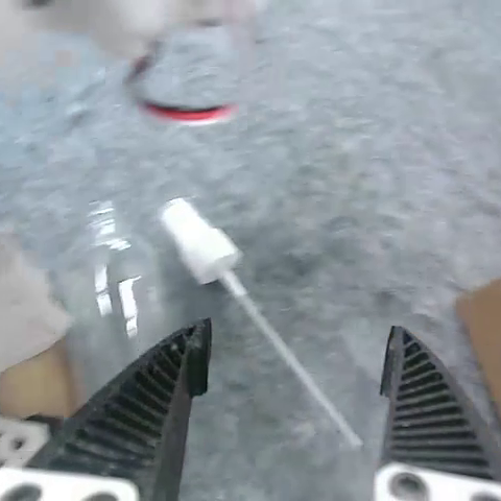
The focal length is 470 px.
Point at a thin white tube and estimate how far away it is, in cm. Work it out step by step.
Position in the image: (229, 279)
Endpoints: (224, 273), (360, 446)
Span in pixels = √((360 - 224)² + (446 - 273)²) = 220 px
Physical span ≈ 10.5 cm
Depth = focal length · physical span / span in pixels = 470 · 10.5 / 220 = 22.4 cm
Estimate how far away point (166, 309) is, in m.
0.232
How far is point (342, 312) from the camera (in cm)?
24.4
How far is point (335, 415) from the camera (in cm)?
22.3
